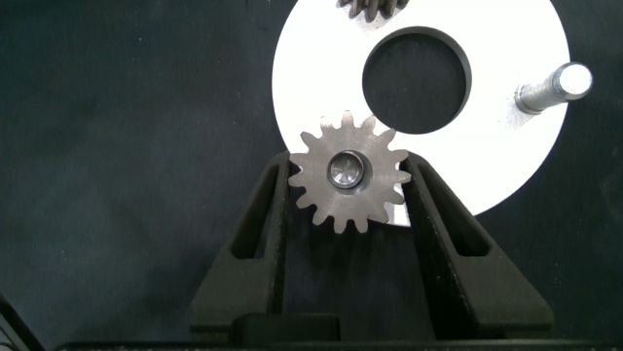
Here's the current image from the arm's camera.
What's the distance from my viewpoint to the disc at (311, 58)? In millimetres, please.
152
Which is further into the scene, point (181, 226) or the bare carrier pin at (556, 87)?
point (181, 226)
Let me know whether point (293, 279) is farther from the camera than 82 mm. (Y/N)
Y
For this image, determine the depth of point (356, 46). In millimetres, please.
150
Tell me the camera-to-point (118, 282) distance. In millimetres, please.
168
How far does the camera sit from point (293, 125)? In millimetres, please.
153
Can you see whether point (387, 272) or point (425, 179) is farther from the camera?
point (387, 272)
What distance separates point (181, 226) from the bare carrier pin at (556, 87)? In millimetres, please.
179
